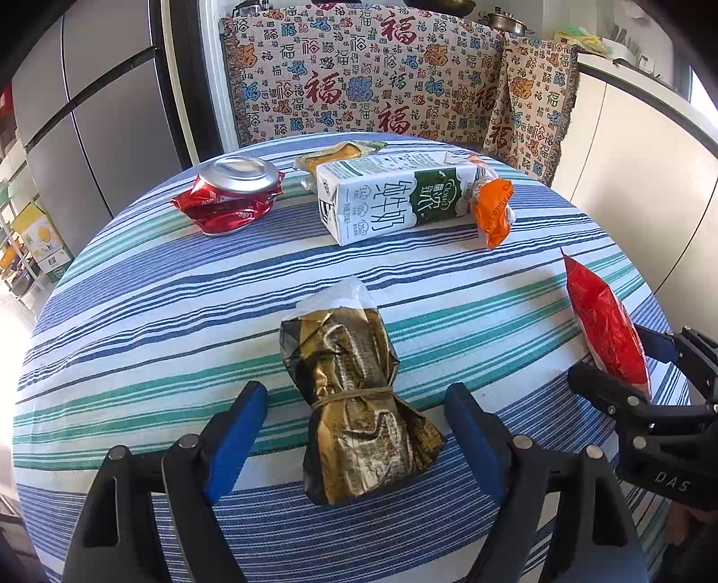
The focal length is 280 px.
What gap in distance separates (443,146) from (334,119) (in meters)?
0.617

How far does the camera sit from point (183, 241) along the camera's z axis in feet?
0.637

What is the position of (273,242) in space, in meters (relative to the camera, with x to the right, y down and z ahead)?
(-0.056, -0.046, 0.186)

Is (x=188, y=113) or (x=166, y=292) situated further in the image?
(x=188, y=113)

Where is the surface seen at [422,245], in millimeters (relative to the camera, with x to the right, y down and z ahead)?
(48, -43, 183)

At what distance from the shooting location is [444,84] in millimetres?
677

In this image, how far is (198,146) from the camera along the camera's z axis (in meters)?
0.670

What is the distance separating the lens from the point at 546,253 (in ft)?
0.600

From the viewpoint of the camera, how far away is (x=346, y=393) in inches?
3.51

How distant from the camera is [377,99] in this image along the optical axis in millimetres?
719

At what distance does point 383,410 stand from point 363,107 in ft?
3.139

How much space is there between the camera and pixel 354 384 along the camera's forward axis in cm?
9.1

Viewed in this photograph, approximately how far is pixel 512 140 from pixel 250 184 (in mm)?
1025

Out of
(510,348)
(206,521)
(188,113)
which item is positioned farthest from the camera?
(188,113)

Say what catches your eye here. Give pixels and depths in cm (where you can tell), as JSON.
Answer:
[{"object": "crushed red can", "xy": [229, 195], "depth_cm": 16.8}, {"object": "yellow wrapper", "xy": [334, 159]}, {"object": "milk carton", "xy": [395, 200], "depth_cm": 17.1}, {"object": "crumpled gold foil packet", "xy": [355, 395], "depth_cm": 8.9}, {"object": "striped cloth", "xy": [135, 314], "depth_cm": 14.6}, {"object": "orange-and-white bag", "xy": [494, 209], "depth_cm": 15.7}]

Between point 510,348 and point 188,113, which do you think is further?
point 188,113

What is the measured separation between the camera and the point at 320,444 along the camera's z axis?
81mm

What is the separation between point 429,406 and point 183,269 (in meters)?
0.183
